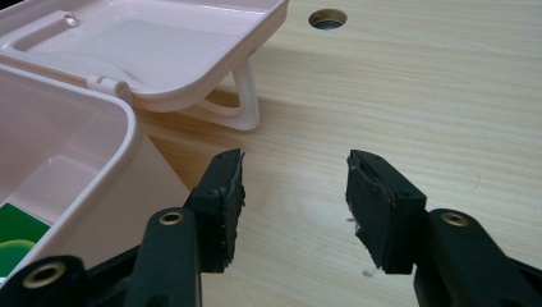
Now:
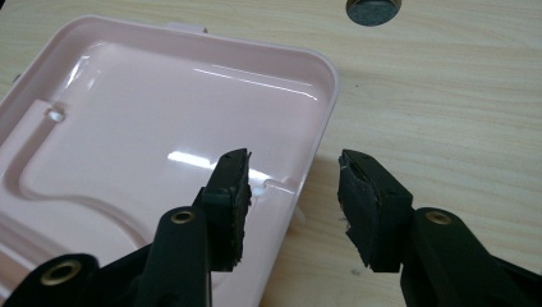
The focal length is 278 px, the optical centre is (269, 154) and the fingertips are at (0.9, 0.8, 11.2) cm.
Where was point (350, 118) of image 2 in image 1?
[306, 78]
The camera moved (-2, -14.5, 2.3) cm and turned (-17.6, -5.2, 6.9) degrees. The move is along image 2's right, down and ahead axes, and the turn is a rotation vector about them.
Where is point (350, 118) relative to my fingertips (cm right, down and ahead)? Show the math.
In image 1: (306, 78)
Lens distortion: small
Without the rotation = (306, 78) rotated by (17.6, 5.2, -6.9) degrees = (323, -35)
Disparity in y = -35 − 118 = -153 px
Pixels from centre = -35 − 154 = -189 px
Depth = (focal length × move down − pixels from centre × move ahead) / disparity = (278 × (-14.5) − (-189) × 2.3) / (-153) = (-4031 − (-434.7)) / (-153) = -3596.3 / (-153) = 23.5 cm
Right of the camera = (x − centre x) × depth / focal length = (350 − 269) × 23.5 / 278 = 6.8 cm
Down from the camera = (y − centre y) × depth / focal length = (118 − 154) × 23.5 / 278 = -3.0 cm
From the fingertips = (right, down, depth) − fingertips = (6.8, -3.0, 23.5) − (0.9, 0.8, 11.2) = (5.9, -3.8, 12.3) cm
Between the fingers? no
